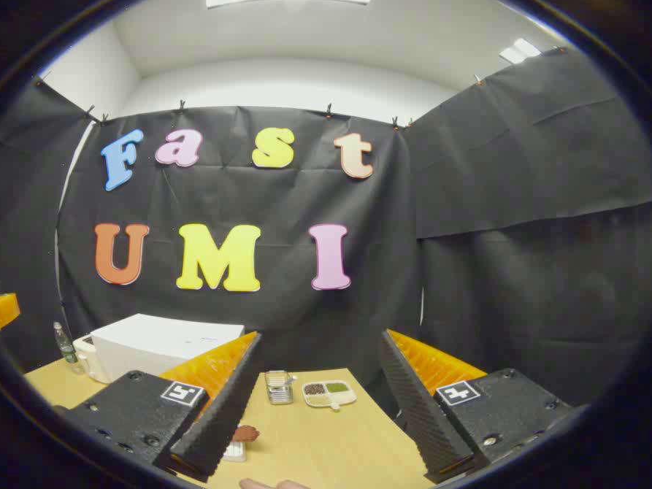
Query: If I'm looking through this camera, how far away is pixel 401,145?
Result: approx. 111.6 centimeters
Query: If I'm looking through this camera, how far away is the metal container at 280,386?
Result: approx. 62.8 centimeters
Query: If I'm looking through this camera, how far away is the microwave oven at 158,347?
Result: approx. 41.6 centimeters
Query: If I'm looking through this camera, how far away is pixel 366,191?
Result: approx. 101.8 centimeters
